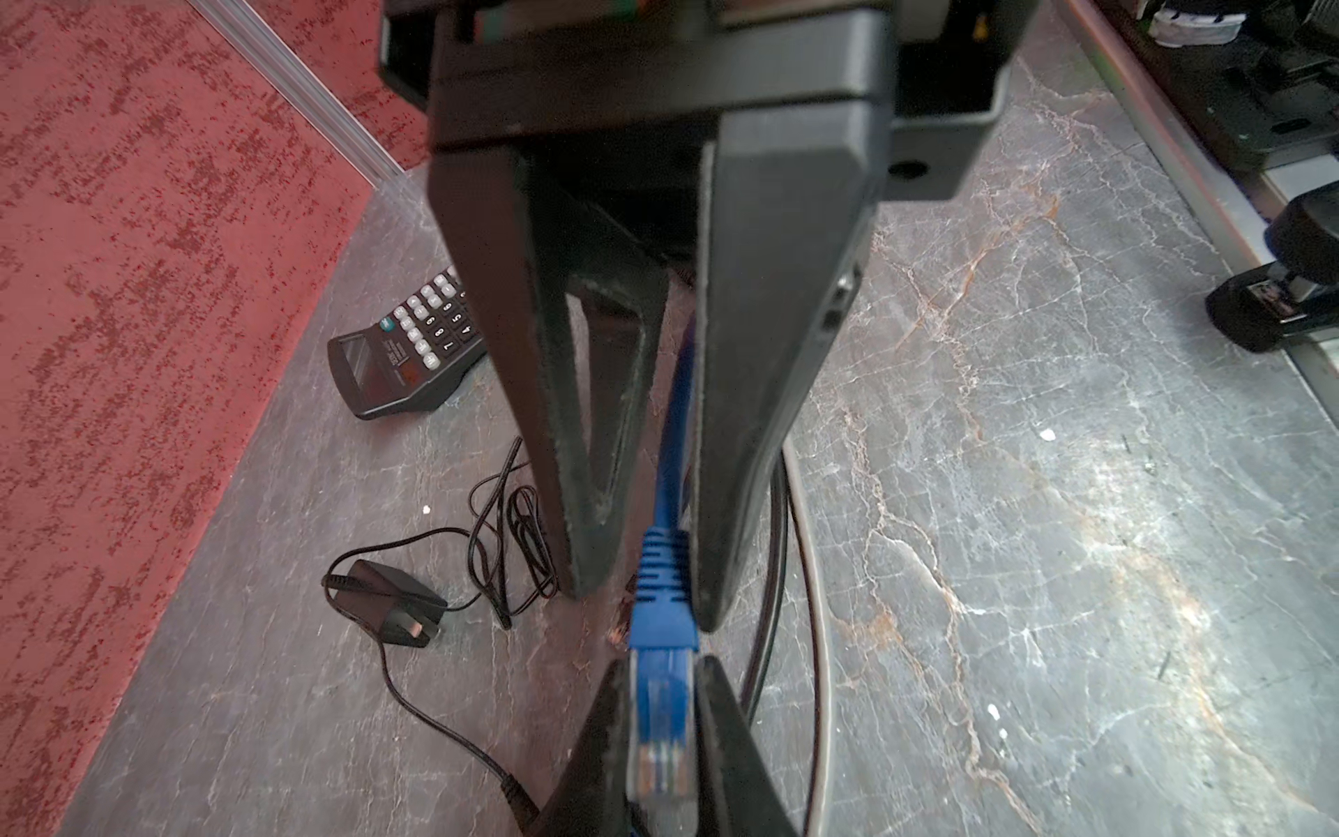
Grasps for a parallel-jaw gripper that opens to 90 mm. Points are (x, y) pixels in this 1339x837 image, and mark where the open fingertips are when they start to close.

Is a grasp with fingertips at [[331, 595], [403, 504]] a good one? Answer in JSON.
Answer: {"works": false, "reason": "misses"}

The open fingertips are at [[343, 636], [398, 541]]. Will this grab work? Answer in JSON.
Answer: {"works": true}

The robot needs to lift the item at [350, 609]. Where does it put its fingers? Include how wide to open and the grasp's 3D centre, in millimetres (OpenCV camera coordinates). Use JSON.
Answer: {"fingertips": [[371, 651], [418, 563]], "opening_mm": 48, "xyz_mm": [-153, 102, 268]}

